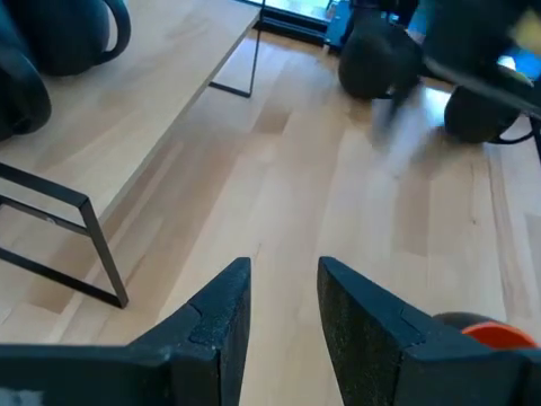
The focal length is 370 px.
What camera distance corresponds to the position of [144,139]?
32.4 cm

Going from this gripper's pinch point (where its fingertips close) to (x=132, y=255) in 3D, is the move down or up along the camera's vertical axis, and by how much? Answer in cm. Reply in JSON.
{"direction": "down", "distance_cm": 4.0}

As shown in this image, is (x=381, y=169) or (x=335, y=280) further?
(x=381, y=169)

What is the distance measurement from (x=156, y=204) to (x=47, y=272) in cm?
14.4

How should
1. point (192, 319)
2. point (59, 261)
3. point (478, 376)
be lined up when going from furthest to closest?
point (59, 261) → point (192, 319) → point (478, 376)

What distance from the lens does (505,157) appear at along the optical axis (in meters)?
0.635

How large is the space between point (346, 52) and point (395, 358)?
637 mm

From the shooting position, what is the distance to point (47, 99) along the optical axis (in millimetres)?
263

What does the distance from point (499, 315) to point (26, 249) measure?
55.7 centimetres

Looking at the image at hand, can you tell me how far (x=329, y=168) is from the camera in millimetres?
549

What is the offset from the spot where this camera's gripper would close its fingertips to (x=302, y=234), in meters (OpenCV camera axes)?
(0.037, 0.019, 0.360)

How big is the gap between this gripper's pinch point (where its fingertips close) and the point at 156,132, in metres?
0.263

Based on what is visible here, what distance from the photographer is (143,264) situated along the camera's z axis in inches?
16.05

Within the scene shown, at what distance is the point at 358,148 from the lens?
58.6 centimetres

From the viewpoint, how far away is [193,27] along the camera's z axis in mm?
455

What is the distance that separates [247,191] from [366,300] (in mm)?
425

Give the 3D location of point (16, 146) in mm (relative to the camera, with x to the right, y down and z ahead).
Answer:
(-217, -49, 296)

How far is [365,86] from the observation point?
63.6 centimetres

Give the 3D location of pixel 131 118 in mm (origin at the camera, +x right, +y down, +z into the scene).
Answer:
(-132, -80, 338)

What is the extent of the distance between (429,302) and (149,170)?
1.289 ft

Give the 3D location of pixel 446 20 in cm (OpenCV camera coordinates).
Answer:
(12.1, -12.5, 25.7)

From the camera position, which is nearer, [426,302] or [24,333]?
[24,333]

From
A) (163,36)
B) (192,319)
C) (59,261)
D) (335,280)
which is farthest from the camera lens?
(163,36)

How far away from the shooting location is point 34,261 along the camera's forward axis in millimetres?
387

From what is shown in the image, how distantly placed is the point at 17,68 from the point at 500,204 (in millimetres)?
616

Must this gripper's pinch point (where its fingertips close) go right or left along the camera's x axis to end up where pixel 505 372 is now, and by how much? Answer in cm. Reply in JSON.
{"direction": "right", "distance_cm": 2.1}

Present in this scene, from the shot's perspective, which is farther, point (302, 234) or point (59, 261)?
point (302, 234)
